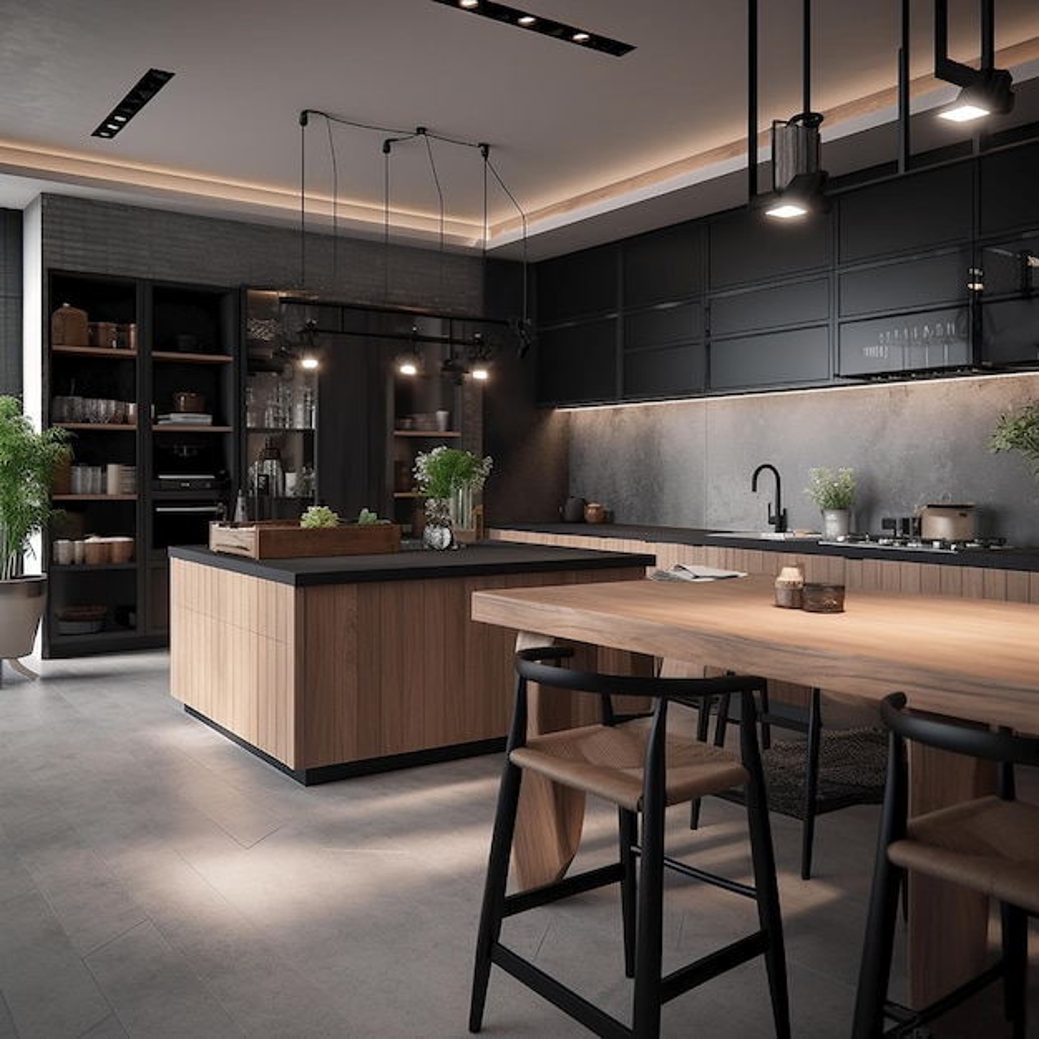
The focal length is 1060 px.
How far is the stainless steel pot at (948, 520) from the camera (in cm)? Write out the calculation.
Opposite edges: (920, 522), (976, 522)
Real size ≈ 28.3 cm
Apparent size = 976 - 920 = 56 px
Distance = focal length * real size / apparent size = 1060 * 28.3 / 56 = 535.7 cm
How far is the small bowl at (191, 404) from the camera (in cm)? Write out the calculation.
Opposite edges: (172, 402), (205, 403)
Real size ≈ 22.2 cm
Apparent size = sqrt((205 - 172)^2 + (403 - 402)^2) = 33 px
Distance = focal length * real size / apparent size = 1060 * 22.2 / 33 = 713.1 cm
